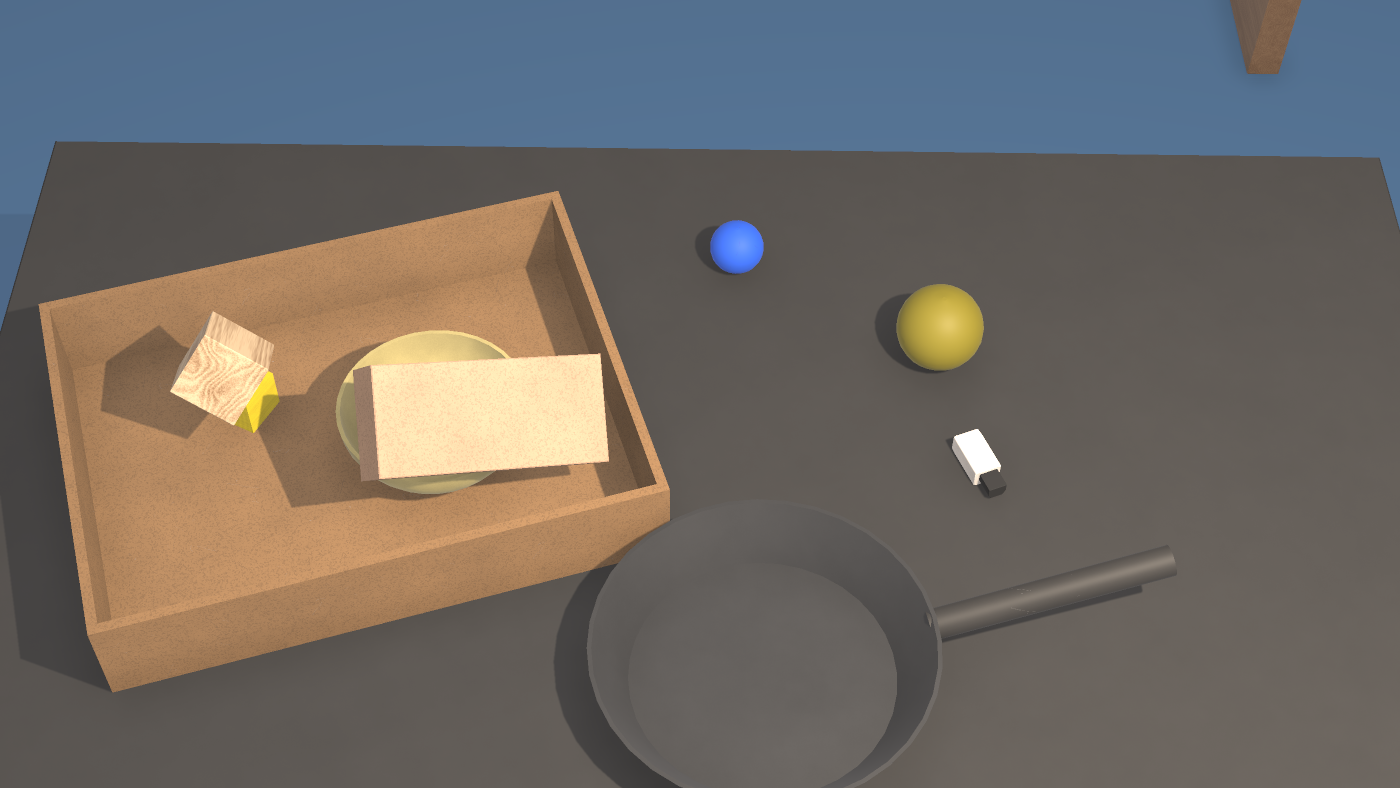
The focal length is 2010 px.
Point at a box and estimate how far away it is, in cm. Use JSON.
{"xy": [479, 415], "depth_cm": 139.3}
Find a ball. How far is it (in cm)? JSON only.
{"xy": [736, 246], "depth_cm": 159.2}
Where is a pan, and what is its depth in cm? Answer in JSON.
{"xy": [789, 644], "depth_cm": 140.7}
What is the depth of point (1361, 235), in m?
1.657
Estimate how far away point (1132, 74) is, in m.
3.051
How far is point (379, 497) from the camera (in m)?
1.482
